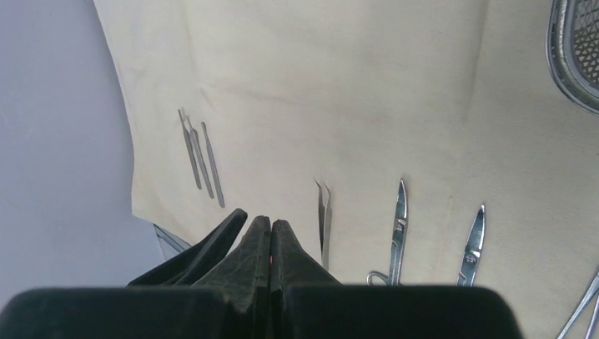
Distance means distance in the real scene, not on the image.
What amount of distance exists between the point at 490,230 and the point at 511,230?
0.042ft

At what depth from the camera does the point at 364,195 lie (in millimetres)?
298

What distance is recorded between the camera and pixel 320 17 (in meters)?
0.261

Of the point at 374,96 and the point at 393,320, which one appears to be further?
the point at 374,96

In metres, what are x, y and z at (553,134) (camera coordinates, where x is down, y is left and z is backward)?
(-0.018, -0.129, -0.190)

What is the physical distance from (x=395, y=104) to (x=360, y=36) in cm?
5.1

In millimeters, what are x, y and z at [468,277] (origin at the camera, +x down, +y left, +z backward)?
(77, -120, -259)

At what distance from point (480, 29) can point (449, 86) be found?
33mm

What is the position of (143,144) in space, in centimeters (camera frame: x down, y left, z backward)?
(-4.4, 27.7, -62.7)

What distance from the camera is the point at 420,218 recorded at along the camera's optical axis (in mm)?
268

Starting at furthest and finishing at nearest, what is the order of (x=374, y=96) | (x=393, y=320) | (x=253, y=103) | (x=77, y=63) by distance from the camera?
1. (x=77, y=63)
2. (x=253, y=103)
3. (x=374, y=96)
4. (x=393, y=320)

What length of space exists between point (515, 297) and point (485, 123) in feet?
0.389

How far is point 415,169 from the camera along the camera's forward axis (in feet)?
0.838

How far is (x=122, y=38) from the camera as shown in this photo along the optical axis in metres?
0.513

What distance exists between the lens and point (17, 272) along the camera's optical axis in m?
0.602

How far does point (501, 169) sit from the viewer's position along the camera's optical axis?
0.705ft

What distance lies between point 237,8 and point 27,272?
2.042ft

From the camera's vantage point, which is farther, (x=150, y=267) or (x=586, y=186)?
(x=150, y=267)

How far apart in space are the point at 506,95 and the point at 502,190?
57 mm

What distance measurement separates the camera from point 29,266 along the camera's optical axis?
2.015 feet

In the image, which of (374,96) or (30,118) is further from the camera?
(30,118)

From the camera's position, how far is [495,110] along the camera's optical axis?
0.672ft

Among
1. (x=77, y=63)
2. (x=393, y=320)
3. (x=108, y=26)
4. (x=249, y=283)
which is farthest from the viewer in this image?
(x=77, y=63)
